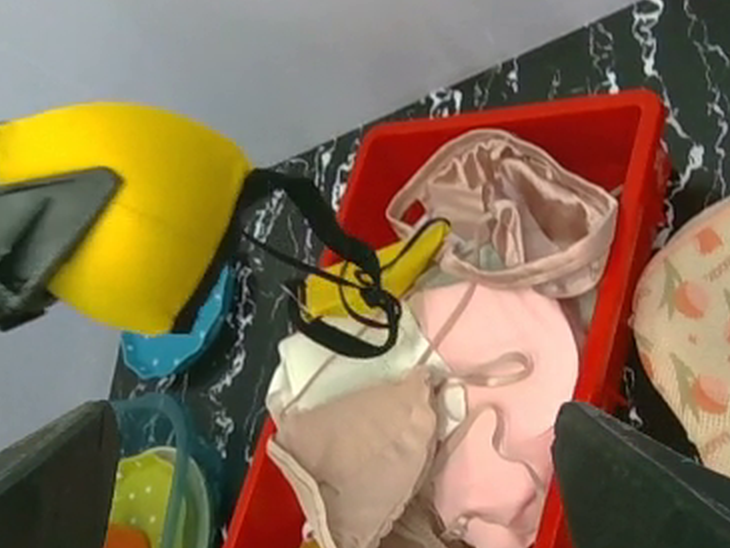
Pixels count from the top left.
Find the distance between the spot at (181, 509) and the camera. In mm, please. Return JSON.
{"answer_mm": 736}
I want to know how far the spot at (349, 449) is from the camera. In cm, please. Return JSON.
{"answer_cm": 60.0}
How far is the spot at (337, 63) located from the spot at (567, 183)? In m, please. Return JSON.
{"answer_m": 0.330}
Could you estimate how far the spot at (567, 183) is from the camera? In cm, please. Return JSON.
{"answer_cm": 59.0}
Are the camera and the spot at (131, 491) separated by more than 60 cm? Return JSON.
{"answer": true}
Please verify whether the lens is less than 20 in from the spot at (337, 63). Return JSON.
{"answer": false}
